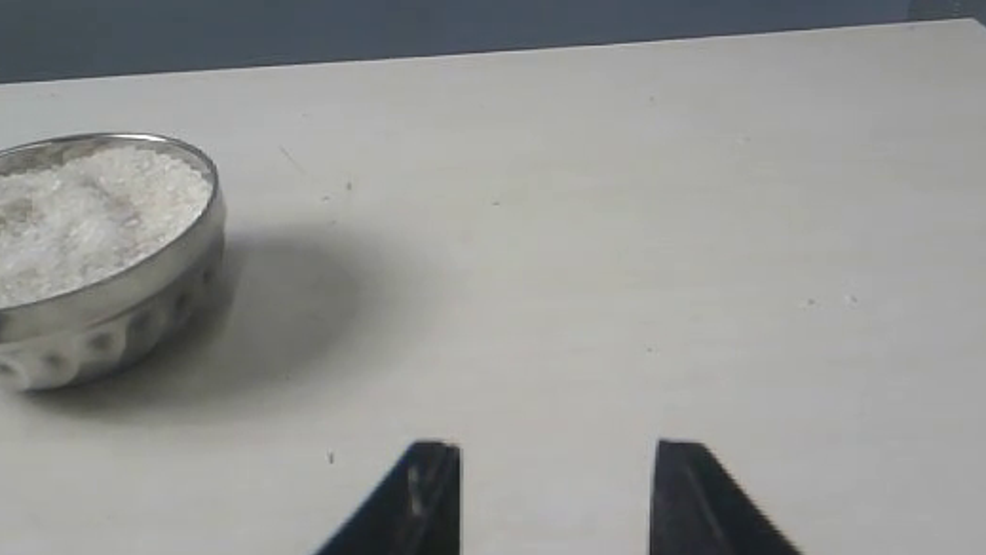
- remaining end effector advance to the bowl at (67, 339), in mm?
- 219 millimetres.
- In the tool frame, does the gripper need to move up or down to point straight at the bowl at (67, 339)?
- Down.
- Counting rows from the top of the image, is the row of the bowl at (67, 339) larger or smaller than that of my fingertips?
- Smaller.
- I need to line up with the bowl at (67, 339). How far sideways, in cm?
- 18.2 centimetres to the left.
